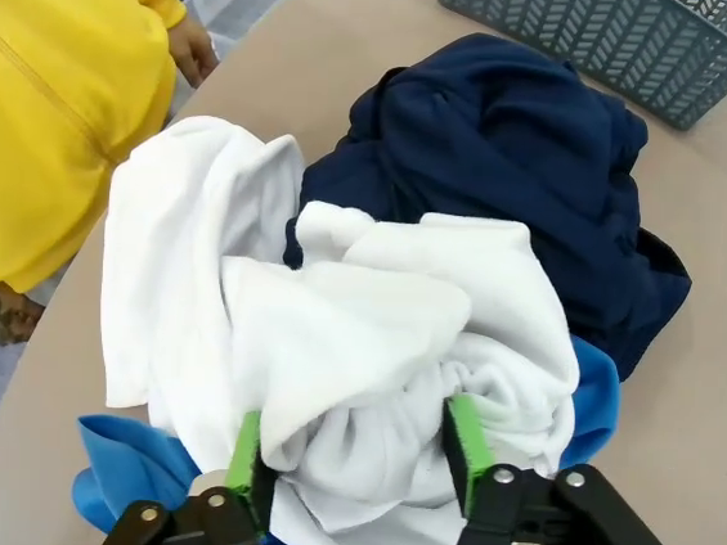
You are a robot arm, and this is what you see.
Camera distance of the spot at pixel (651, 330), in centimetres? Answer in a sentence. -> The camera is separated from the spot at pixel (651, 330) by 25.0 cm.
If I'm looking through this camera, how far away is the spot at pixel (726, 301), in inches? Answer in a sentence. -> The depth of the spot at pixel (726, 301) is 12.0 in.
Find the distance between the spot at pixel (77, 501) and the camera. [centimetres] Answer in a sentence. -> Relative to the camera, the spot at pixel (77, 501) sits at a depth of 20.1 cm.
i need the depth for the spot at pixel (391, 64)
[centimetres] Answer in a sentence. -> The distance from the camera to the spot at pixel (391, 64) is 37.1 cm.
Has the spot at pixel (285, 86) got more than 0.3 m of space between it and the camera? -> Yep
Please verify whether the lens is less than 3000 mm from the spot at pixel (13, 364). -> Yep
